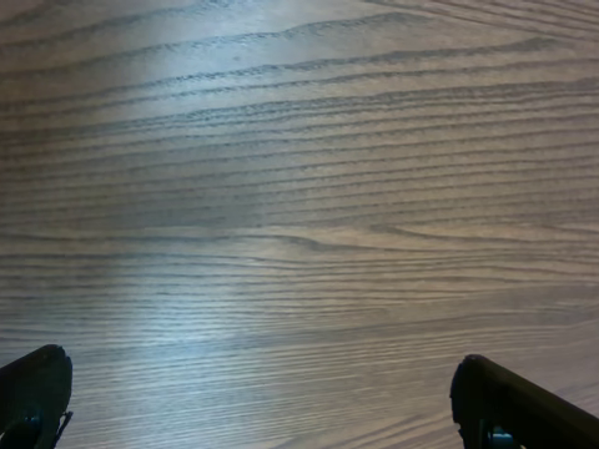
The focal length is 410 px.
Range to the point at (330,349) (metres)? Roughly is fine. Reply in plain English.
Measured from the camera, the point at (330,349) is 0.28 meters away.
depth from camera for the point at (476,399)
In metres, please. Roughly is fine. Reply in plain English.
The point at (476,399) has a depth from the camera of 0.09 meters.
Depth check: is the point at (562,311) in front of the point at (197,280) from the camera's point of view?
No
